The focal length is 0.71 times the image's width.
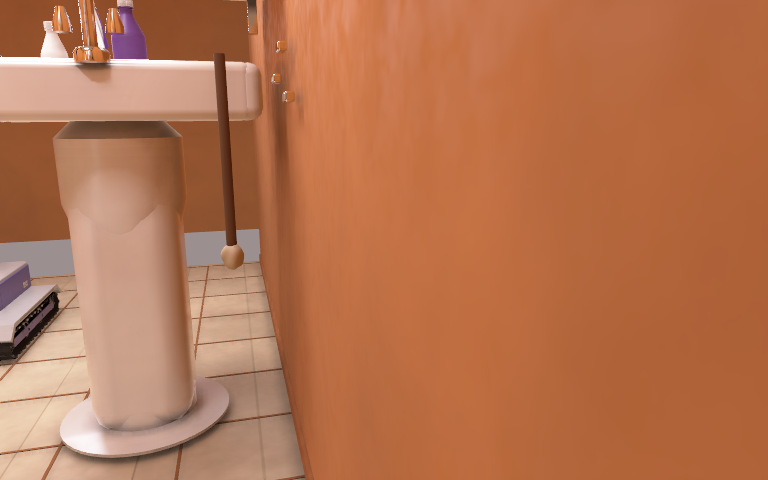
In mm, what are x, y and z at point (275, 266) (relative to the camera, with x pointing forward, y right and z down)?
(2010, -395, 97)

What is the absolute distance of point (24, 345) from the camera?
80.73 inches

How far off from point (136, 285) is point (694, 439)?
1.396 metres

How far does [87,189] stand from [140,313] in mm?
327

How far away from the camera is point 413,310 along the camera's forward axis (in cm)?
42.5

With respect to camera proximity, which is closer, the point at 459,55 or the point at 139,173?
the point at 459,55

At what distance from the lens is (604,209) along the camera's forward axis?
19.7 cm

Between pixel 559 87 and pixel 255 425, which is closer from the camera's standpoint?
pixel 559 87

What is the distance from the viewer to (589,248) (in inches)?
8.15

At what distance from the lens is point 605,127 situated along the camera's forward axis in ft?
0.636

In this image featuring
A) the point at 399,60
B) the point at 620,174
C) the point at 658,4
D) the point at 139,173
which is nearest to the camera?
the point at 658,4

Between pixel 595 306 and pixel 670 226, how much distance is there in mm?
48

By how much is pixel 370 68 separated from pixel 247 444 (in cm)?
119.9

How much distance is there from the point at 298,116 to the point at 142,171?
490mm

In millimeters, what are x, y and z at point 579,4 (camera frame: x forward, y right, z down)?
(204, 72, -87)

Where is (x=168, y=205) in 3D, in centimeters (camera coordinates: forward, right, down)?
(138.0, -53.9, -8.6)

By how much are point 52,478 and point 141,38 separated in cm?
106.0

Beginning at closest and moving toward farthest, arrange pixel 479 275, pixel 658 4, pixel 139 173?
1. pixel 658 4
2. pixel 479 275
3. pixel 139 173

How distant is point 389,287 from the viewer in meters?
0.489

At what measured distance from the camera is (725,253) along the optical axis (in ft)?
0.490

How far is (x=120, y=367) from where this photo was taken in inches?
55.01

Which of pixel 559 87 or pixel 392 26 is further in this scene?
pixel 392 26

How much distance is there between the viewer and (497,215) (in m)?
0.278
